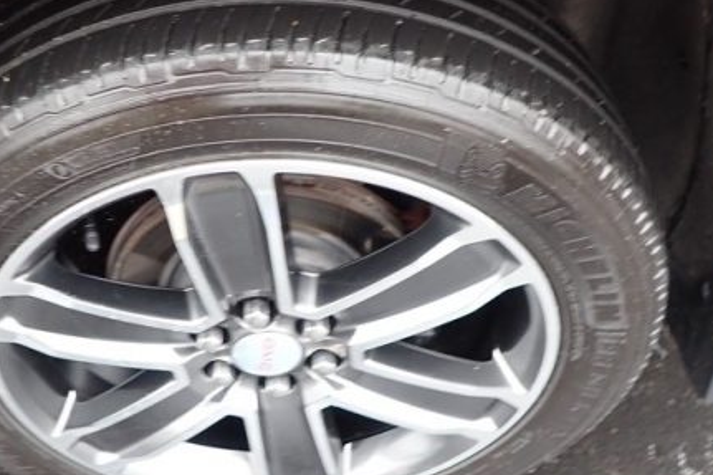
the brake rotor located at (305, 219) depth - 2.0 m
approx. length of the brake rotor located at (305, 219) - 0.3 m
